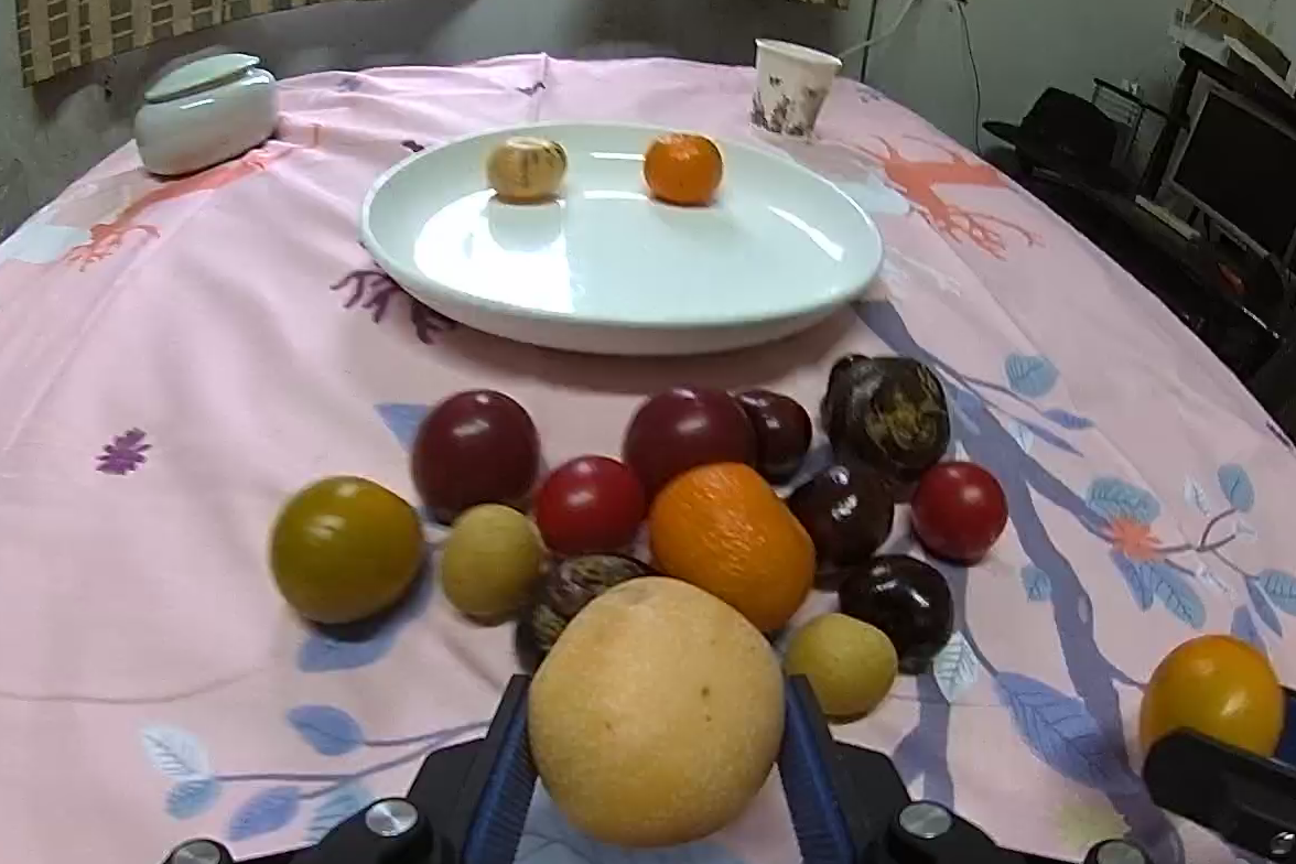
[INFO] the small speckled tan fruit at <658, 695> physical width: 4 centimetres
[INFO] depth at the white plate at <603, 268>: 30 centimetres
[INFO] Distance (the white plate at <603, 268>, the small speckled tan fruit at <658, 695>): 25 centimetres
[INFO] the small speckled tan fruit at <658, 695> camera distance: 10 centimetres
